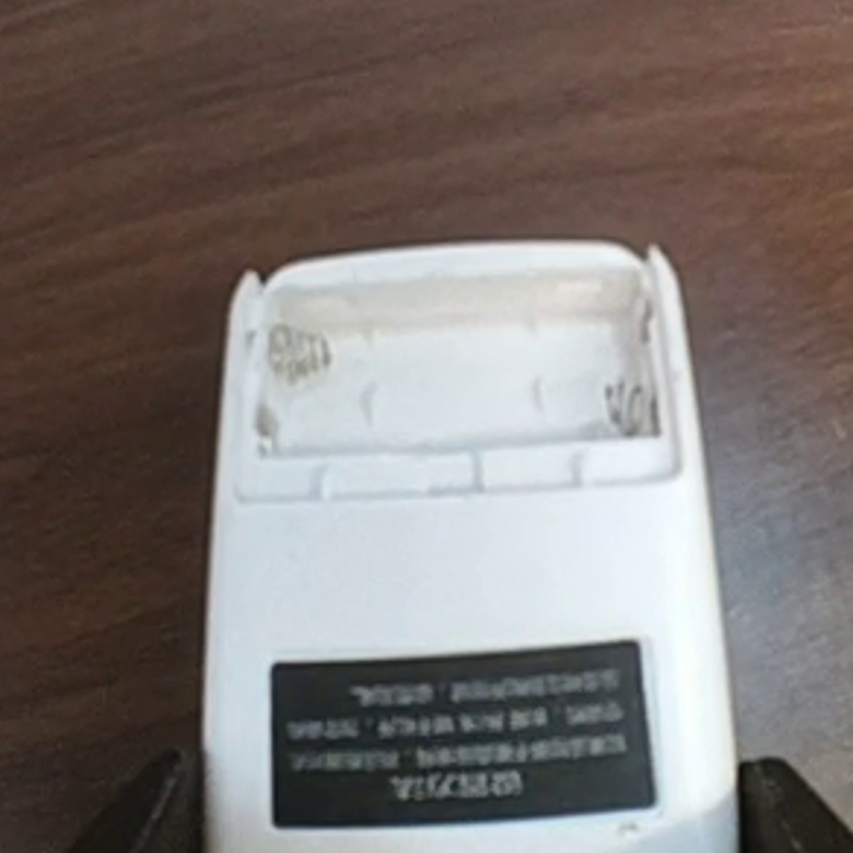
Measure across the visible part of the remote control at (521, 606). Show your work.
Real size ≈ 5.3 cm
Edges: (205, 606), (723, 606)
Apparent size = 723 − 205 = 518 px
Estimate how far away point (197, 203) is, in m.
0.152
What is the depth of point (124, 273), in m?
0.146
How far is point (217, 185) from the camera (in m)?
0.153
